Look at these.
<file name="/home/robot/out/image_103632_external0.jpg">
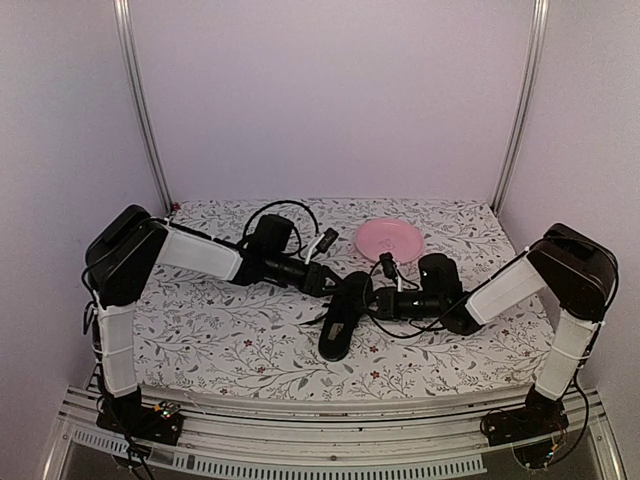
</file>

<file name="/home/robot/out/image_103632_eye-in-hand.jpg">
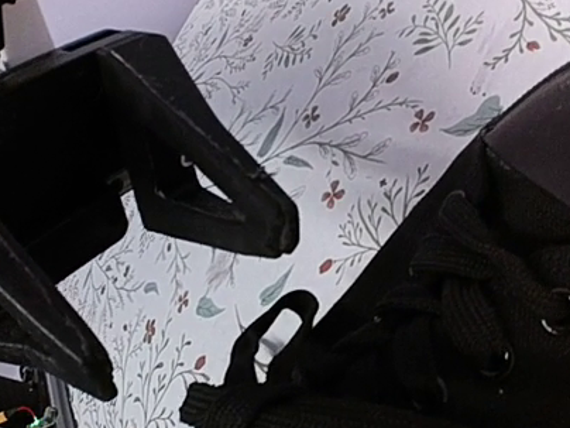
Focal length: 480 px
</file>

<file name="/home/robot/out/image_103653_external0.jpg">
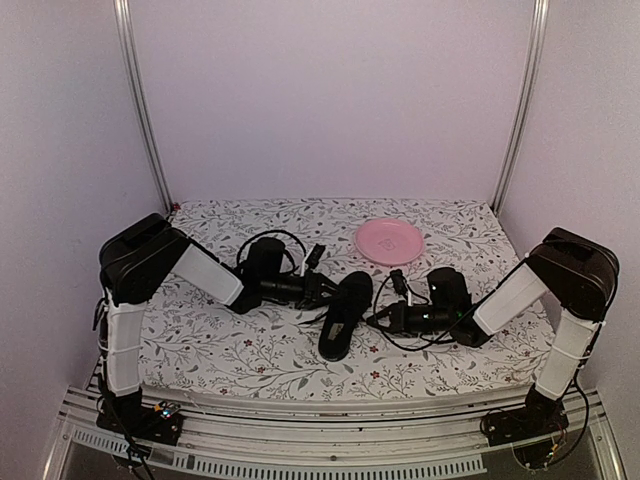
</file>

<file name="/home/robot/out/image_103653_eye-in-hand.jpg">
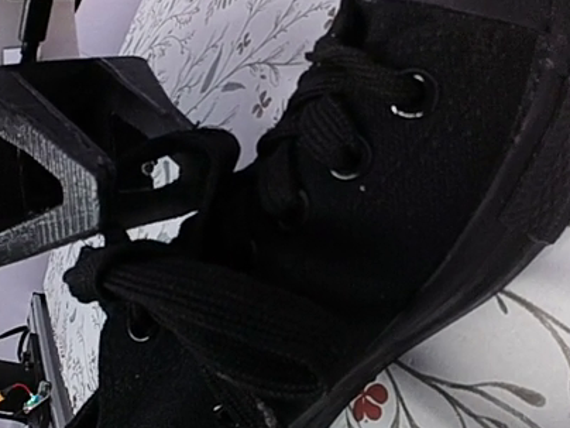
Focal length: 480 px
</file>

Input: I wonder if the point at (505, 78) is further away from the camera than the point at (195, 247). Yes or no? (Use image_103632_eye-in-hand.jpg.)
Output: No.
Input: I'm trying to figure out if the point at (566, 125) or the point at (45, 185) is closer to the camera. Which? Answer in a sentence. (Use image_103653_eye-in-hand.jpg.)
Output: Between the point at (566, 125) and the point at (45, 185), the one that comes first in depth is the point at (566, 125).
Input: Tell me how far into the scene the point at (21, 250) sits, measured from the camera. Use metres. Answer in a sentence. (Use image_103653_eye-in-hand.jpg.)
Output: The camera is separated from the point at (21, 250) by 0.130 meters.
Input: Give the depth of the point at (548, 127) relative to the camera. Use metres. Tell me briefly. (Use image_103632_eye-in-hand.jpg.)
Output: The depth of the point at (548, 127) is 0.104 meters.
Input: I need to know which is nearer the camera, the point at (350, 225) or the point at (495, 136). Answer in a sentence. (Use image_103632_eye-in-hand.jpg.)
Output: From the camera's viewpoint, the closer of the point at (350, 225) and the point at (495, 136) is the point at (495, 136).
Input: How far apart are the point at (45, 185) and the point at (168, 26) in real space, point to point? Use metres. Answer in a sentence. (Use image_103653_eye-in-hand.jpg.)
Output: The direct distance between the point at (45, 185) and the point at (168, 26) works out to 0.336 meters.
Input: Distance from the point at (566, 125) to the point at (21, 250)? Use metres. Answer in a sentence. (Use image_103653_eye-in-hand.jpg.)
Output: distance from the point at (21, 250) to the point at (566, 125) is roughly 0.143 meters
